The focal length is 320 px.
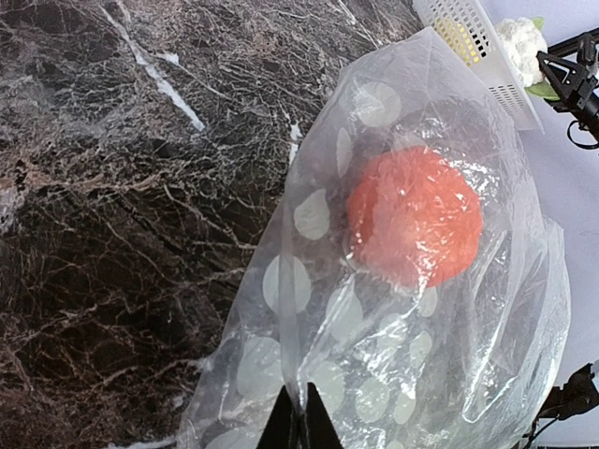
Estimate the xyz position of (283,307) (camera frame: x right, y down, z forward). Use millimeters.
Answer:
(-4, 36, 139)

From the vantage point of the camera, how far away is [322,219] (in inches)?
6.30

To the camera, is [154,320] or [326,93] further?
[326,93]

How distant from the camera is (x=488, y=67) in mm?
323

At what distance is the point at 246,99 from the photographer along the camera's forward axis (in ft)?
0.518

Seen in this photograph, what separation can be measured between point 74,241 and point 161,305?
40 mm

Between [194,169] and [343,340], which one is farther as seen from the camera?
[343,340]

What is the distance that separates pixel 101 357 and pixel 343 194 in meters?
0.133

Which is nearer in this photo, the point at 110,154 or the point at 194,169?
the point at 110,154

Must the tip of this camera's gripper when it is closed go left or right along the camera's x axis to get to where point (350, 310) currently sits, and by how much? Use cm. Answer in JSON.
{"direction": "right", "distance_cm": 2.8}

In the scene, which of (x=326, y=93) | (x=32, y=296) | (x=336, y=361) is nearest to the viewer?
(x=32, y=296)

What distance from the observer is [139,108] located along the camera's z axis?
0.120 metres

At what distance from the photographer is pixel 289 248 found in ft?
0.494

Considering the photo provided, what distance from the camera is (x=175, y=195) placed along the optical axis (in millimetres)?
124

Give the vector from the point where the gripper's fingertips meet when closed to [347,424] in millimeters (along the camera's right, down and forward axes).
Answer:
(27, 52, 55)

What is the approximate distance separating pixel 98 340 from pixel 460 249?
6.48 inches

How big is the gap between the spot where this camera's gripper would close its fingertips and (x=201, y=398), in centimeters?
4.5

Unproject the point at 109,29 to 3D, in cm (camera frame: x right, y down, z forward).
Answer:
(-8.5, -9.2, 11.4)

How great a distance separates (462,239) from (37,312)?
18.6 centimetres

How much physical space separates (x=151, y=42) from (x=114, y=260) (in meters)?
0.104

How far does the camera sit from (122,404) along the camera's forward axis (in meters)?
0.092

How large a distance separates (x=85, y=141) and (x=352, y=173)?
12.9 centimetres

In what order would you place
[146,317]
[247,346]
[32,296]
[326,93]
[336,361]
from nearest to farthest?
[32,296] → [146,317] → [247,346] → [336,361] → [326,93]

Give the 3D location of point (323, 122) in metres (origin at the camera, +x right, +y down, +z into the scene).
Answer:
(0.019, -0.061, 0.182)

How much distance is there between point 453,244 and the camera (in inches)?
5.74

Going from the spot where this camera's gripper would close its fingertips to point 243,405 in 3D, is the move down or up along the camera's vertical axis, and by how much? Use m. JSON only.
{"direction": "down", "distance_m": 0.022}

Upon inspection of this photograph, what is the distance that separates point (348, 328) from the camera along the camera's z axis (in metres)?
0.156
